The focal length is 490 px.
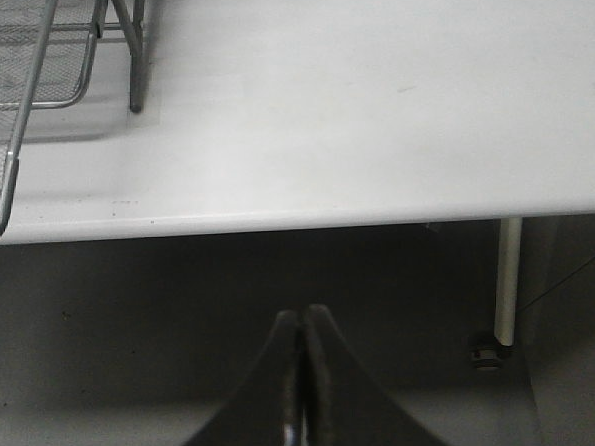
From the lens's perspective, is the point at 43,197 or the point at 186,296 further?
the point at 186,296

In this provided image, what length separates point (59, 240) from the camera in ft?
1.324

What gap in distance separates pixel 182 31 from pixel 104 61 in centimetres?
8.0

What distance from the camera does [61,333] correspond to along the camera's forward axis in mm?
1157

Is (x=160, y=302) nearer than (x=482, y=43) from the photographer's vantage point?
No

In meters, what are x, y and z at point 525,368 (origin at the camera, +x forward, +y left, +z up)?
(1.055, -0.481, -0.307)

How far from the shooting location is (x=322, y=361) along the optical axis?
8.7 cm

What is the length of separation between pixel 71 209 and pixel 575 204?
40.9 centimetres

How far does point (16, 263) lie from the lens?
1237 mm

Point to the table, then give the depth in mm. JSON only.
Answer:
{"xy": [381, 115], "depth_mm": 437}

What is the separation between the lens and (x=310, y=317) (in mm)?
106

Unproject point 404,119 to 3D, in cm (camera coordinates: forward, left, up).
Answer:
(43.5, -9.5, 9.2)

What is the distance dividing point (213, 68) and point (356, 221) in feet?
0.667

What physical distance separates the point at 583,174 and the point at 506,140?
0.216 ft

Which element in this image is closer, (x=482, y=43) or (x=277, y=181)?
(x=277, y=181)

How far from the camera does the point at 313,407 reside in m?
0.089

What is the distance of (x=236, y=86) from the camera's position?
455 millimetres

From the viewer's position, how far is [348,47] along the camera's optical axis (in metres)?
0.472
